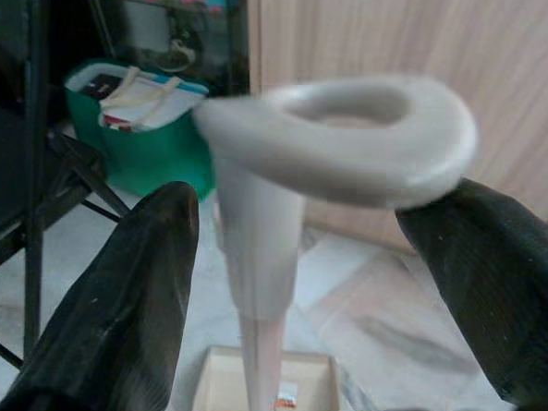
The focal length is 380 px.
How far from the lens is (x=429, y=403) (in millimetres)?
717

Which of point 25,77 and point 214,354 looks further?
point 214,354

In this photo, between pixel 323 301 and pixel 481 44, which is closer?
pixel 481 44

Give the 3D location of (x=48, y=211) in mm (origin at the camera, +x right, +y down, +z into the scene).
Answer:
(-298, 7, 489)

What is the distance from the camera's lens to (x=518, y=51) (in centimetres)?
47.8

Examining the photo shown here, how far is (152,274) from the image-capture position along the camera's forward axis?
6.4 centimetres

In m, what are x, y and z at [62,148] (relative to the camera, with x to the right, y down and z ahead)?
(-0.271, -0.073, 0.473)

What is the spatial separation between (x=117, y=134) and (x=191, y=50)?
40.3 cm

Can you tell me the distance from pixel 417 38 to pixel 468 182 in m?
0.511

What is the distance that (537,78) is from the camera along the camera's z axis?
494 mm

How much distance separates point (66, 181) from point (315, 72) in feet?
1.328

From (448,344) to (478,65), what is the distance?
569 millimetres

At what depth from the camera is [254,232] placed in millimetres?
94

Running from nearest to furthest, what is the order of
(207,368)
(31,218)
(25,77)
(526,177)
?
(25,77)
(31,218)
(526,177)
(207,368)

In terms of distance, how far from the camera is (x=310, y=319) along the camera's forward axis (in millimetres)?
820

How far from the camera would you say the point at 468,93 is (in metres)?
0.537

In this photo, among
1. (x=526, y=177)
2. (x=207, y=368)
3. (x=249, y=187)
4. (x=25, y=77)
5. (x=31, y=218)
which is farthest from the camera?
(x=207, y=368)

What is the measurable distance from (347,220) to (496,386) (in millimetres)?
780

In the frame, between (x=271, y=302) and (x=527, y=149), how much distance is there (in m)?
0.600

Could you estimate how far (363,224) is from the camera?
32.84 inches

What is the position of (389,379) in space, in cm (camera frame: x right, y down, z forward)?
(22.8, 34.3, 74.3)

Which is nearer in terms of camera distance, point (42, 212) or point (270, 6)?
point (42, 212)

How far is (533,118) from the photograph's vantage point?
0.533m
